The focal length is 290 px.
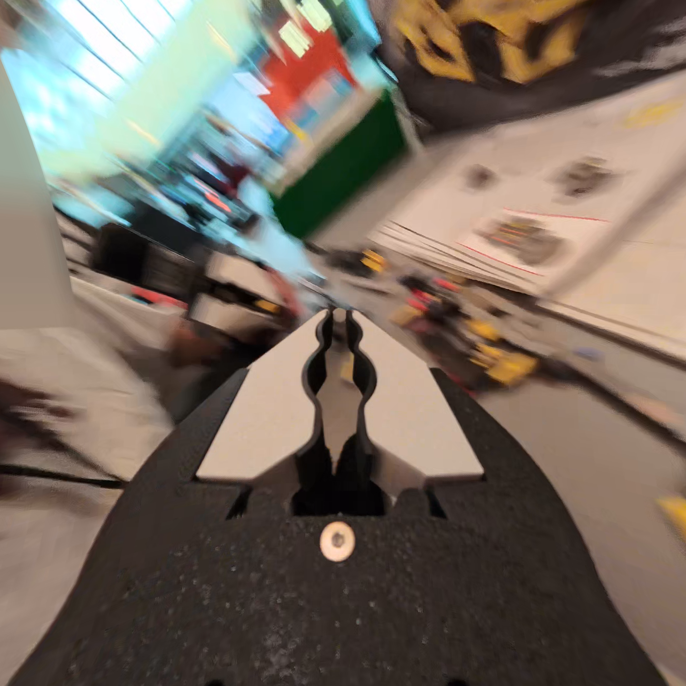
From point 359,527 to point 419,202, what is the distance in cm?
41.2

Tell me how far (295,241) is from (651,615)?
630 millimetres

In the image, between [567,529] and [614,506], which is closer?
[567,529]

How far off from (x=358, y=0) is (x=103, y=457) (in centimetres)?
663.7

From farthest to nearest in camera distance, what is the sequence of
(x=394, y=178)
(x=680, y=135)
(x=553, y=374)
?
(x=394, y=178) → (x=680, y=135) → (x=553, y=374)

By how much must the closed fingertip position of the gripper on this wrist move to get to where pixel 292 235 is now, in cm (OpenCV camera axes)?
(-9.5, -18.9, 39.6)

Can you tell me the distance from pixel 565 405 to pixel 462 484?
13.3 centimetres

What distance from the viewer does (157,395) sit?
1.586 feet

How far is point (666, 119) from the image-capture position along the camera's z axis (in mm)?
197

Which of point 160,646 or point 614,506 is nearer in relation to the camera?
point 160,646

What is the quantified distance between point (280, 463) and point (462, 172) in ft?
1.379

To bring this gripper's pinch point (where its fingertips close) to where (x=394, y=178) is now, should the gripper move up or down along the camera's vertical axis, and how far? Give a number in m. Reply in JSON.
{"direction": "up", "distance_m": 0.264}

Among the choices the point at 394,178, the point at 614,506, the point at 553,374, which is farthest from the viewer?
the point at 394,178

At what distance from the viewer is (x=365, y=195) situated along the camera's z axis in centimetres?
52.5

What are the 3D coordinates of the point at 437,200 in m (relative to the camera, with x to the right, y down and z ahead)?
(0.118, -0.179, 0.361)

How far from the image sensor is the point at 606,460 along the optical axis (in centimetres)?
13.3

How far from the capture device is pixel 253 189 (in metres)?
1.518

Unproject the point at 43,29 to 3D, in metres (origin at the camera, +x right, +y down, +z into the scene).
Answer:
(-3.322, -3.477, 3.195)

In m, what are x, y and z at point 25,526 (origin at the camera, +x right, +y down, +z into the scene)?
(-0.238, 0.138, 0.216)

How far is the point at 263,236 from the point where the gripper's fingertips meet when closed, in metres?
0.744

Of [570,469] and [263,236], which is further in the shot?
[263,236]

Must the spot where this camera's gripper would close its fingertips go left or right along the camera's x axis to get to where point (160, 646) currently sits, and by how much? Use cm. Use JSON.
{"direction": "left", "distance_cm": 2.4}

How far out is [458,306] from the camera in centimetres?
22.8

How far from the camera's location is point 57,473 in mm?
246

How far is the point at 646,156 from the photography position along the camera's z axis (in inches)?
7.64

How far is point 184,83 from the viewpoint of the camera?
159.91 inches

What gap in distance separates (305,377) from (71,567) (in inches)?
11.04
